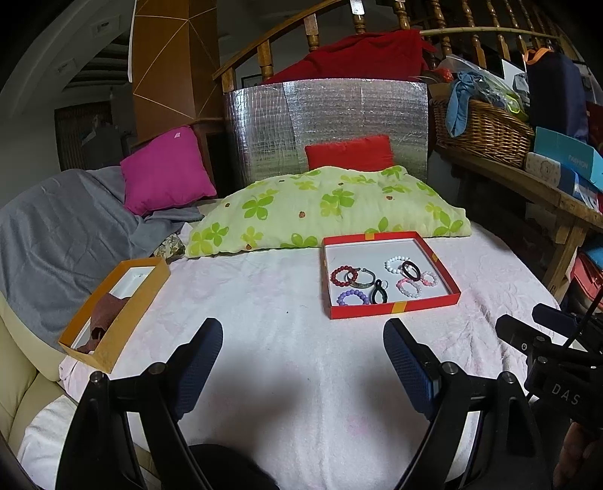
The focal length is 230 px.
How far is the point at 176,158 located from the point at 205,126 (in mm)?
239

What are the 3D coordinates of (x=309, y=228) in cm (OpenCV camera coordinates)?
(2.2, -8.2, 61.5)

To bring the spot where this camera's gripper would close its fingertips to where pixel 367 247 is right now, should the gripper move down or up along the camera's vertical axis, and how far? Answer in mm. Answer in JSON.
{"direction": "up", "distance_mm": 65}

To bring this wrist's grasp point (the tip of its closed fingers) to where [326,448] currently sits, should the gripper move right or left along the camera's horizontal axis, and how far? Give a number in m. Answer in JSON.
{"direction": "right", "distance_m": 0.032}

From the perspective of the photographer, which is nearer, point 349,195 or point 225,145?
point 349,195

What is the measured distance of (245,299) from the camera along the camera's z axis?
478 millimetres

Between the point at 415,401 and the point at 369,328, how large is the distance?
1.053 feet

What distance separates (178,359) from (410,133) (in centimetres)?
122.2

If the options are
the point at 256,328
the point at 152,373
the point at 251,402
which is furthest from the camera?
the point at 256,328

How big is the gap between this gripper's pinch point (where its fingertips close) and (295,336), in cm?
27.3

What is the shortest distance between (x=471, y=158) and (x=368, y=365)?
0.845 metres

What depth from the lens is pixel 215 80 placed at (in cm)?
90.1

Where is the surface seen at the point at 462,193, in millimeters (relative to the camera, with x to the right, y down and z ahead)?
(911, -369, 1039)

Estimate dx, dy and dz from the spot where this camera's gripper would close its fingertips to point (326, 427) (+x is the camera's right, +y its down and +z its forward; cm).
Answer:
(3.4, 18.7, 11.4)

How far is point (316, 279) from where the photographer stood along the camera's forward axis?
1.686ft

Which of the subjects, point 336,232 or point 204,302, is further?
point 336,232

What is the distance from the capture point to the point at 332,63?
795 mm

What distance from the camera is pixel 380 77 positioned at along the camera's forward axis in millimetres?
789

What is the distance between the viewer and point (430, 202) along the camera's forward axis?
0.618 metres

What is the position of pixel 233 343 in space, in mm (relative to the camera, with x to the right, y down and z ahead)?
(-120, 150, 381)

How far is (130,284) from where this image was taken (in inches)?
21.58

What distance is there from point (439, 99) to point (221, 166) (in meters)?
1.064

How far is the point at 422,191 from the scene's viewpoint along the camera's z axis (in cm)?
70.0

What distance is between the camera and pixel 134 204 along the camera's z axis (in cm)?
70.0

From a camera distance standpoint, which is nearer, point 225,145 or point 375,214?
point 375,214

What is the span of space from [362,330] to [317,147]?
927mm

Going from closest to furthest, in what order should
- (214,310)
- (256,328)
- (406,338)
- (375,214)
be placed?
(406,338) < (256,328) < (214,310) < (375,214)
